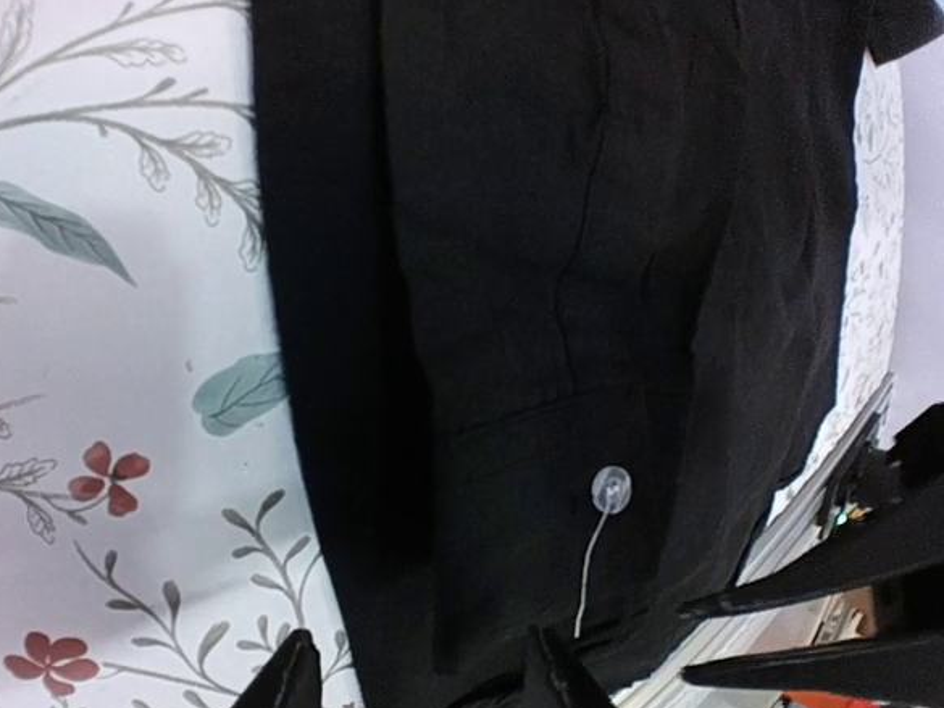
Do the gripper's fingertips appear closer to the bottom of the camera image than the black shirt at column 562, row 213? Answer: Yes
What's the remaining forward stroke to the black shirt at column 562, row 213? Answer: Around 5.8cm
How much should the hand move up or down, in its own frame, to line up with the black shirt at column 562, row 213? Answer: Up 6.9cm
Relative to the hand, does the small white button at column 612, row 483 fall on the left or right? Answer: Right
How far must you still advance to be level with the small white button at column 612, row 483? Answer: Around 5.9cm
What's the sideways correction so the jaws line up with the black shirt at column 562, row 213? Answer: Right 3.1cm
